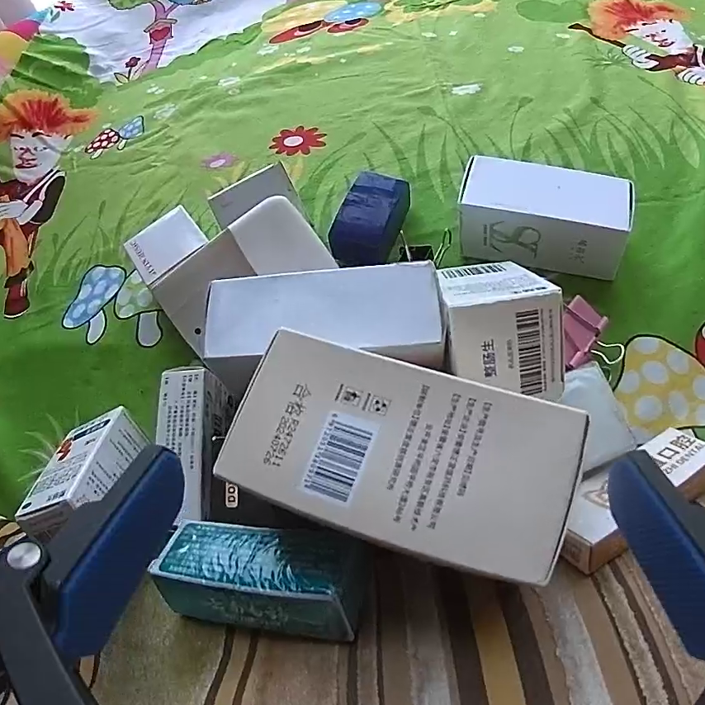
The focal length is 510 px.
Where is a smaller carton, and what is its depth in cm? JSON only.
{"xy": [504, 314], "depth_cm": 16.8}
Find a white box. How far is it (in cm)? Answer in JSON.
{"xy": [541, 217], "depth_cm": 22.7}
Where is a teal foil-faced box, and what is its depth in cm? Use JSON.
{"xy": [298, 582], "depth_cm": 14.0}
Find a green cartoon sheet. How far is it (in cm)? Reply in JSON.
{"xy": [678, 57], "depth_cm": 35.4}
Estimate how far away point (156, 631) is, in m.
0.143
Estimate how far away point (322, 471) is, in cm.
13.1
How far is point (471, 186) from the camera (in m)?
0.241
